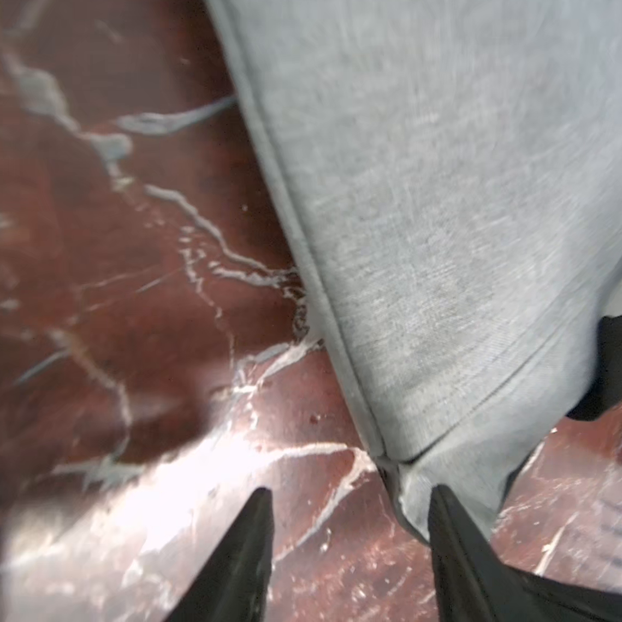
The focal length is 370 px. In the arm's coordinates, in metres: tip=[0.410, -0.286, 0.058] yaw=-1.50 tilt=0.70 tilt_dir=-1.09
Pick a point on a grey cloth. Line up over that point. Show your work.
Grey cloth: at (485, 118)
Where the gripper would land: (285, 435)
Offset right in the picture ≈ 0.042 m
Offset up in the picture ≈ 0.091 m
Picture right, in the arm's axes = (cos(yaw), sin(yaw)) = (cos(-1.50), sin(-1.50)) = (0.071, -0.997)
Picture up, in the arm's axes = (-sin(yaw), cos(yaw)) = (0.997, 0.071)
Move = offset right * picture right + offset up * picture up = 0.042 * (0.071, -0.997) + 0.091 * (0.997, 0.071) = (0.094, -0.035) m
Target = tip + move = (0.410, -0.286) + (0.094, -0.035) = (0.504, -0.321) m
Length of the move = sqrt(0.094^2 + (-0.035)^2) = 0.100 m
Lined up before the move (within 0.02 m)? 0.100 >= 0.02, so no
